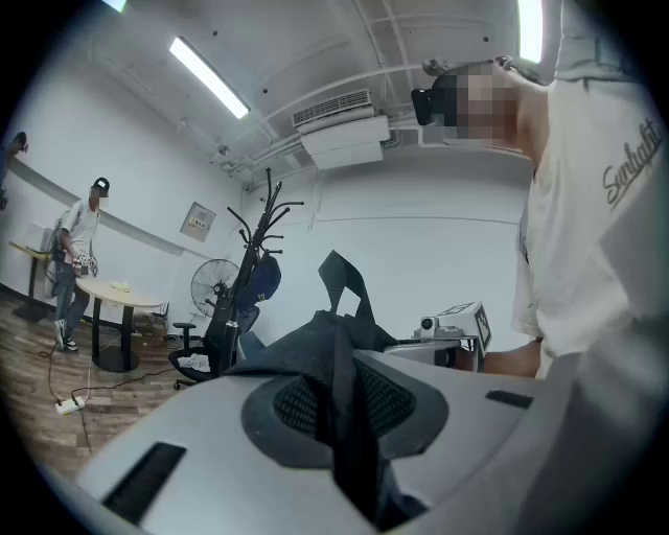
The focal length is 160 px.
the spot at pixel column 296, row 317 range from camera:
64.5 inches
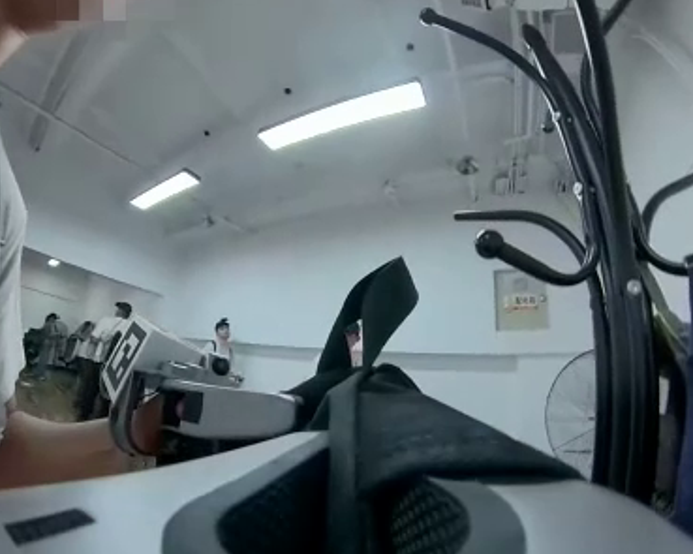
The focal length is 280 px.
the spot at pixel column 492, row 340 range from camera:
87.9 inches
